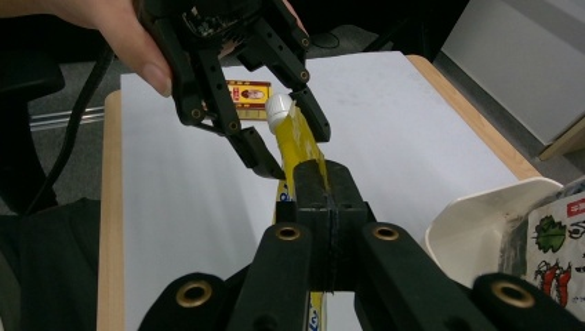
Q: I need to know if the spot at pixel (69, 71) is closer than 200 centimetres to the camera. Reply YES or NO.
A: YES
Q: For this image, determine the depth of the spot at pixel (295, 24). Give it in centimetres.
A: 19.7 centimetres
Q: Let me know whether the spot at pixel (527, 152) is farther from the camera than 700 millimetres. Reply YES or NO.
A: YES
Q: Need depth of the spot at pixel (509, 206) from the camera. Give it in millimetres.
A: 315 millimetres
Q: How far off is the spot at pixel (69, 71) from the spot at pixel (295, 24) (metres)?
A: 1.630 metres
